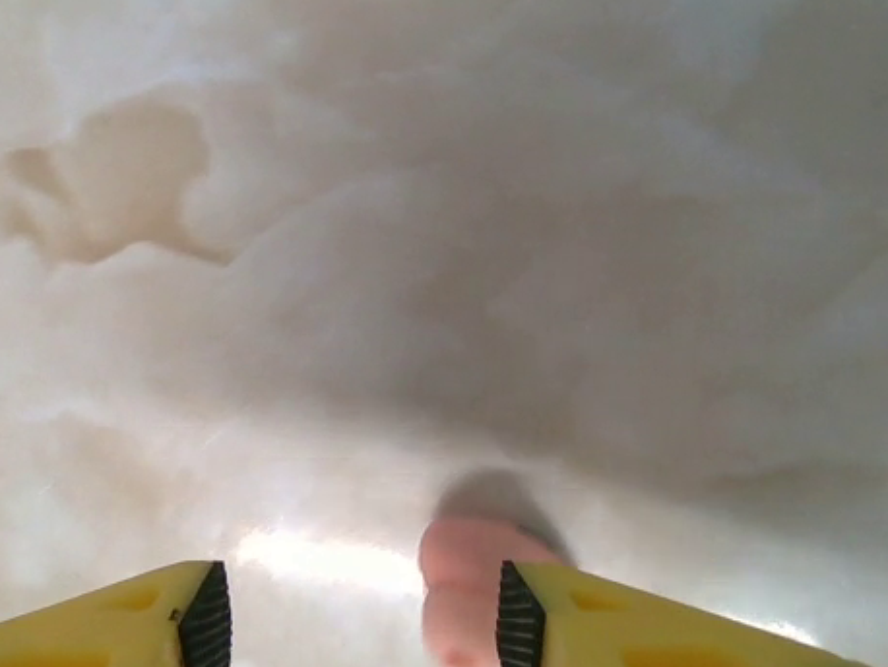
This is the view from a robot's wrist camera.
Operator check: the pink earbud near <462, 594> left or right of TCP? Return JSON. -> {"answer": "right"}
